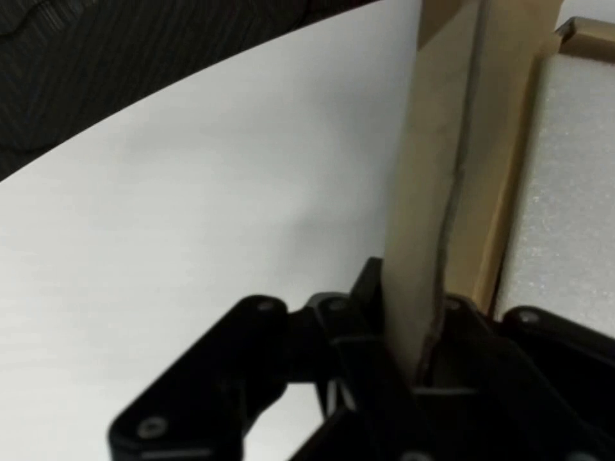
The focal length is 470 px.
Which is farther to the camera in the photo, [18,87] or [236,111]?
[18,87]

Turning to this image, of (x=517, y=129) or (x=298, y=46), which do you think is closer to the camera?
(x=517, y=129)

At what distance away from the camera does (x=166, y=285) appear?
308 millimetres

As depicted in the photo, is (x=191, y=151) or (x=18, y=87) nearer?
(x=191, y=151)

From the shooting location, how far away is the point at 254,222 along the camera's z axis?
301 mm

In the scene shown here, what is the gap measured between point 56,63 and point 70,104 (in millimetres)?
96

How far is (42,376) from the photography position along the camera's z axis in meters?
0.318

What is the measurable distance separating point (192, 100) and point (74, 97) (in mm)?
903

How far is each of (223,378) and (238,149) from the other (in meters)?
0.219

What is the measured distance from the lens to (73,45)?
1.042m

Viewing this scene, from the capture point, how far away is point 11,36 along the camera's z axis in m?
1.040

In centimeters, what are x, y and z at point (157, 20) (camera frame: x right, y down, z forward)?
(-33.6, -46.9, 104.5)

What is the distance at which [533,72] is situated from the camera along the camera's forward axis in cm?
21.9

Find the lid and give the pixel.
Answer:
[427, 193]

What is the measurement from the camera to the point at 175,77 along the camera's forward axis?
105.4 cm

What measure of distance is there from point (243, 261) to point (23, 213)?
0.153 metres

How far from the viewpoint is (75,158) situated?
0.306 meters

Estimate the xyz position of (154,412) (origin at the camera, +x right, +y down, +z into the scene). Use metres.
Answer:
(-0.029, 0.034, 0.087)
